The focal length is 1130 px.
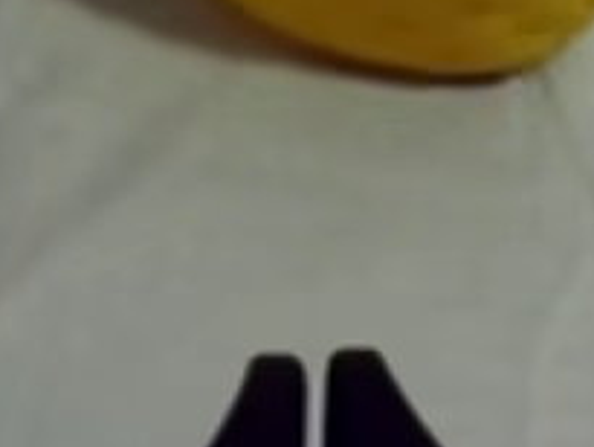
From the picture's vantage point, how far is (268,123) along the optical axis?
34.4cm

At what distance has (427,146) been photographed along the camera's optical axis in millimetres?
350

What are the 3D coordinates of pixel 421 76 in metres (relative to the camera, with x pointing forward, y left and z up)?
(0.367, -0.041, 0.048)

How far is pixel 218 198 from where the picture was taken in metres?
0.325

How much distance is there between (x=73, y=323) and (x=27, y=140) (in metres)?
0.064

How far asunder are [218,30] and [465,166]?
0.300 ft

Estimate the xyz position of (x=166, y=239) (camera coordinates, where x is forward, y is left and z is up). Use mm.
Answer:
(314, 36, -5)

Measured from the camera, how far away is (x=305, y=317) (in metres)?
0.308

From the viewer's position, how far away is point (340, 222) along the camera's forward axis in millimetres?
327

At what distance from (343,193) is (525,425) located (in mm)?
88

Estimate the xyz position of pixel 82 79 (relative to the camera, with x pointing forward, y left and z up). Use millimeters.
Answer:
(343, 67, 44)

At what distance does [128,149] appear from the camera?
1.084ft

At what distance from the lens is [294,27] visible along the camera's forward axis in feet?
1.162

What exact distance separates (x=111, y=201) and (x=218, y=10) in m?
0.086

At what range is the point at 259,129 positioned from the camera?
34.2 cm

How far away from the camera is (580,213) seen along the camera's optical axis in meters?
0.345

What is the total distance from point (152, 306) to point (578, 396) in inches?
4.74
